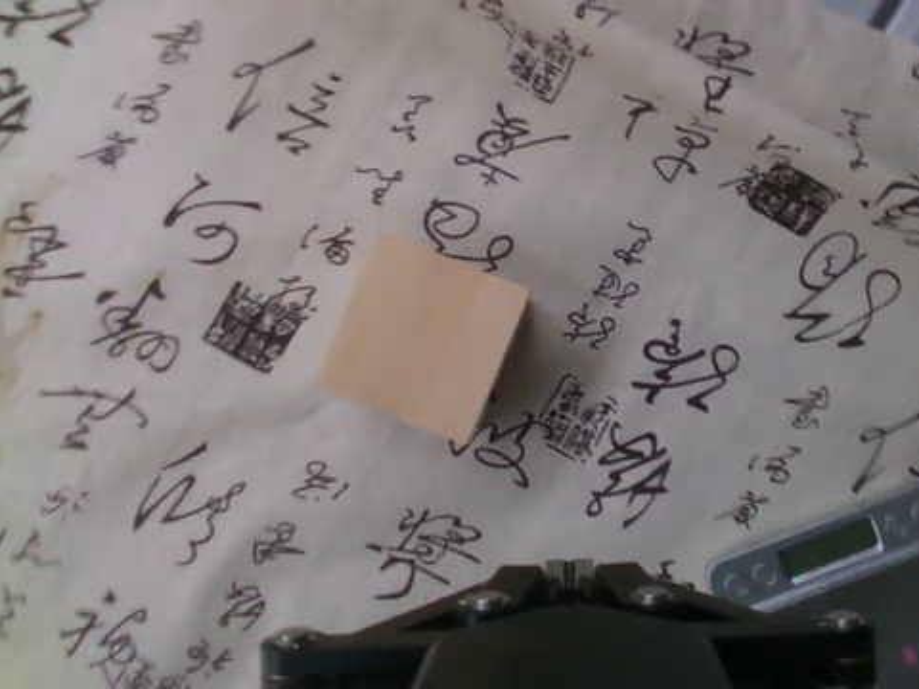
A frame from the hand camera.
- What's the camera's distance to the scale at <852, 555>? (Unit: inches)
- Looks like 13.8 in.
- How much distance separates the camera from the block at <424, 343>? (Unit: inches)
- About 12.4 in.
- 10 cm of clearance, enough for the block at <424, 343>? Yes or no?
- yes
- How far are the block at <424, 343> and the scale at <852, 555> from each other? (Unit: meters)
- Straight line: 0.192 m.
